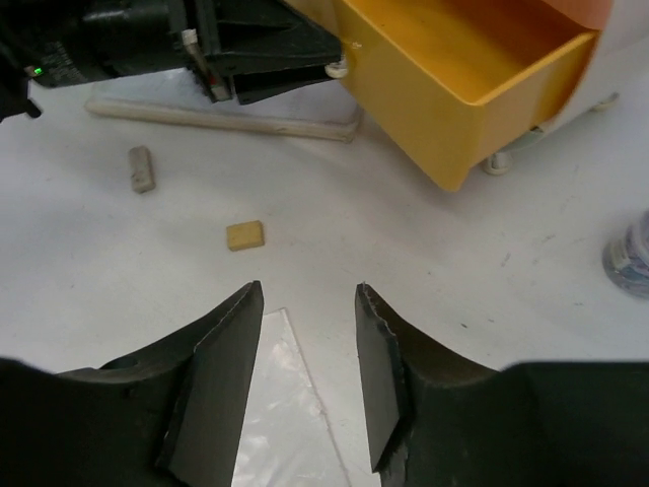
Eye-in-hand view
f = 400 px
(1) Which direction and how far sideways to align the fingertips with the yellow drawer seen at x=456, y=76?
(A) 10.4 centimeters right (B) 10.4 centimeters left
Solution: (A)
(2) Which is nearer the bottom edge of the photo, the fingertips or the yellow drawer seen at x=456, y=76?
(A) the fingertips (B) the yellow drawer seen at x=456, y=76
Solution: (A)
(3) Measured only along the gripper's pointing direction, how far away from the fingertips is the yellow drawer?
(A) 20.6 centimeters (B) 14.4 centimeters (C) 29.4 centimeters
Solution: (A)
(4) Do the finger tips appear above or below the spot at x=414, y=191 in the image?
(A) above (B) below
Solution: (B)
